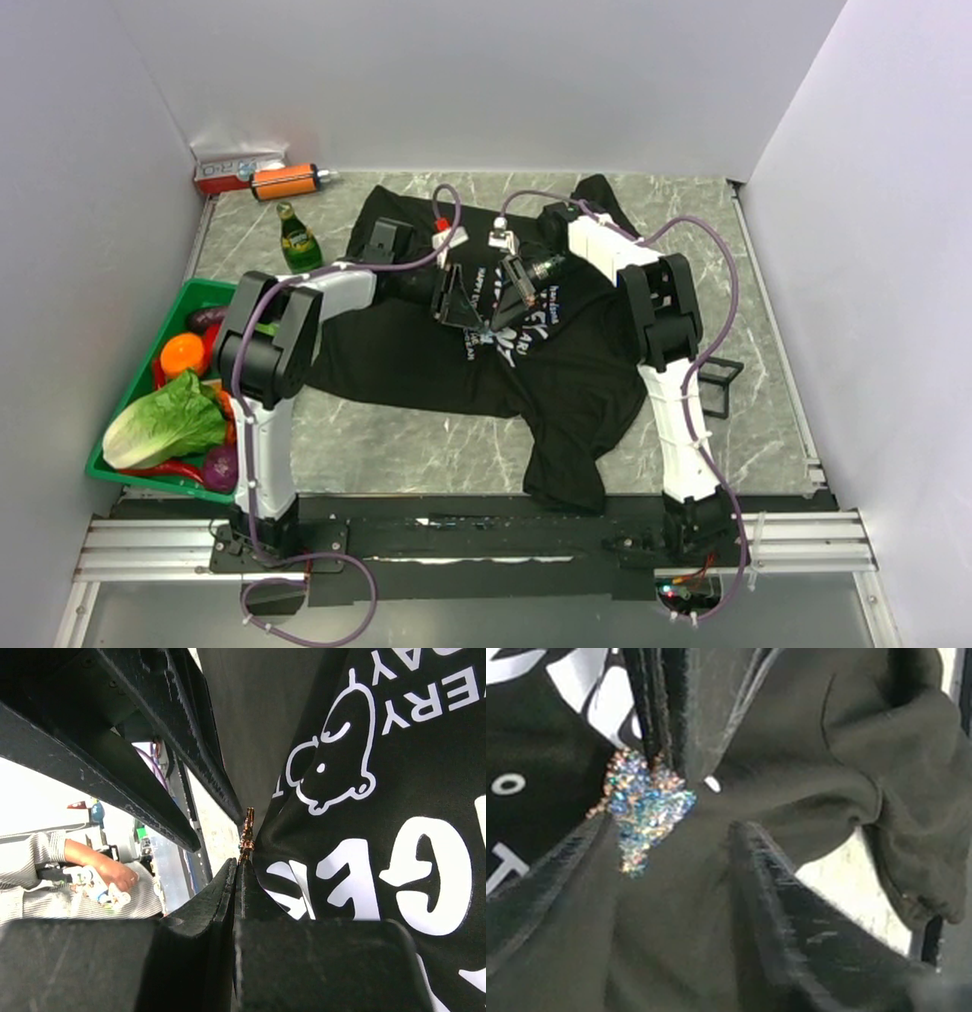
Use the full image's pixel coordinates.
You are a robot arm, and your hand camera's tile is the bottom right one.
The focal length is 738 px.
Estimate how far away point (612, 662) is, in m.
0.187
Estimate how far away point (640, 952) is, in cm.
23.1
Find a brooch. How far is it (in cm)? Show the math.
Position in the image: (642, 802)
Edges: (605, 787), (666, 834)
Size in pixels = sqrt((666 - 605)^2 + (834 - 787)^2) = 77 px
True size ≈ 1.7 cm
Distance = focal length * true size / size in pixels = 738 * 1.7 / 77 = 16.3 cm
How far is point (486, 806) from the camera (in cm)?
17.3
